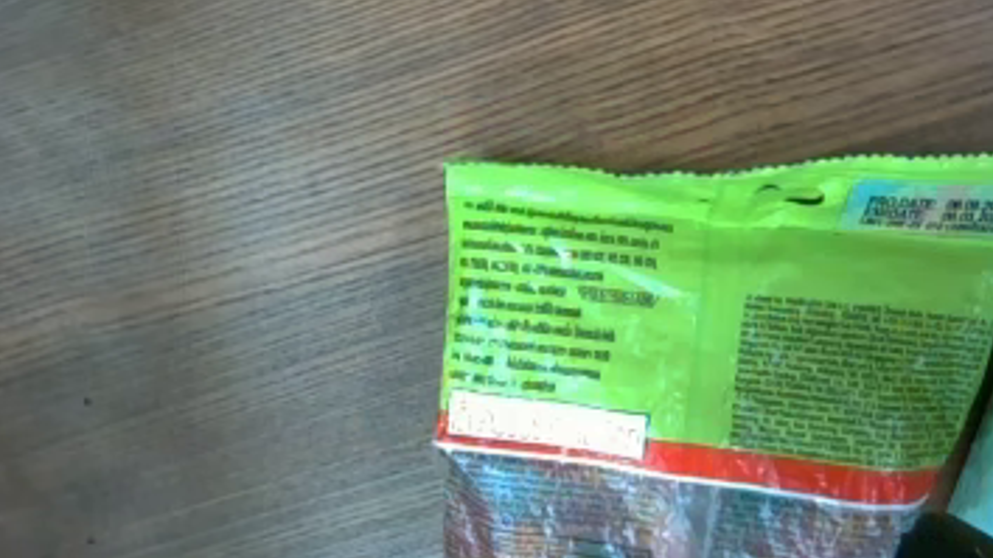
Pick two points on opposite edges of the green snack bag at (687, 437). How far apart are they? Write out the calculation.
True size ≈ 12.3 cm
Opposite edges: (438, 420), (947, 456)
Apparent size = √((947 − 438)² + (456 − 420)²) = 510 px
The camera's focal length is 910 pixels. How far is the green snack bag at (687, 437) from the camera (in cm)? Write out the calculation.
Distance = focal length × true size ÷ apparent size = 910 × 12.3 ÷ 510 = 21.9 cm
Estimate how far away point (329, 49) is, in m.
0.25
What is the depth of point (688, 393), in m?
0.22
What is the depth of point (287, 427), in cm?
27.0
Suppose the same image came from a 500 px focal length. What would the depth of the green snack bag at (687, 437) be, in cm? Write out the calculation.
Distance = focal length × true size ÷ apparent size = 500 × 12.3 ÷ 510 = 12.1 cm
